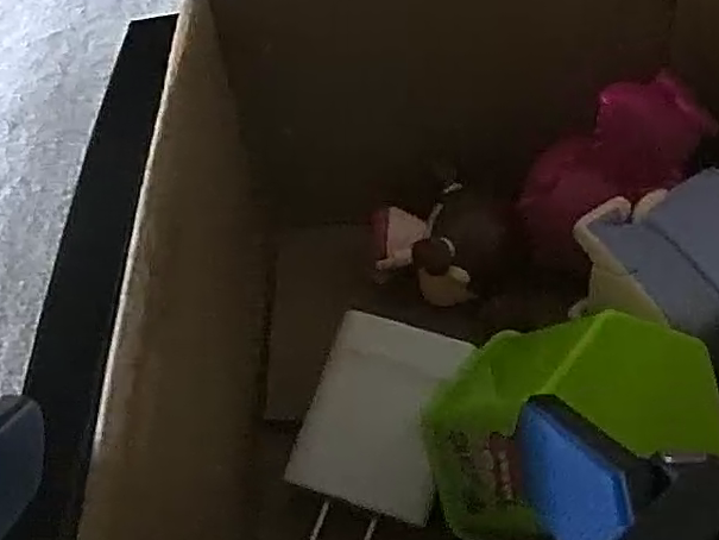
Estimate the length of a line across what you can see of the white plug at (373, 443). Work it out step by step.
Actual size ≈ 3.1 cm
Endpoints: (304, 424), (426, 458)
Size in the image = √((426 - 304)² + (458 - 424)²) = 127 px
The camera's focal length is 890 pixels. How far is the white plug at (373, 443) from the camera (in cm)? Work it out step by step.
Depth = focal length · actual size / size in the image = 890 · 3.1 / 127 = 21.7 cm
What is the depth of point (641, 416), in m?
0.16
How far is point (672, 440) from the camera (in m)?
0.16
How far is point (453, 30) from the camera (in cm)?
22.4
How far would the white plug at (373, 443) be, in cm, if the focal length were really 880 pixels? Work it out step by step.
Depth = focal length · actual size / size in the image = 880 · 3.1 / 127 = 21.5 cm
